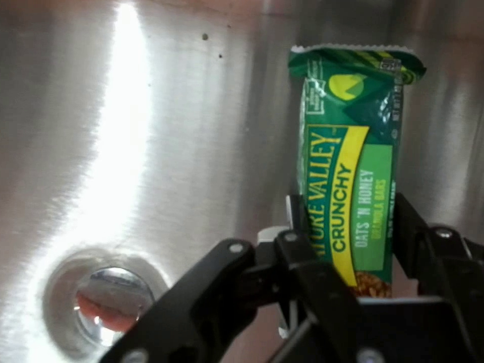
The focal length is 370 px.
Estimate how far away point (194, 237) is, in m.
0.18
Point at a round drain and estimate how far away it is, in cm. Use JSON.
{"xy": [115, 298], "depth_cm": 18.8}
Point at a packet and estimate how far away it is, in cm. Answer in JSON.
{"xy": [357, 76], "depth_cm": 14.5}
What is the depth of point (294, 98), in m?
0.17
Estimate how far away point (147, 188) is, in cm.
18.1
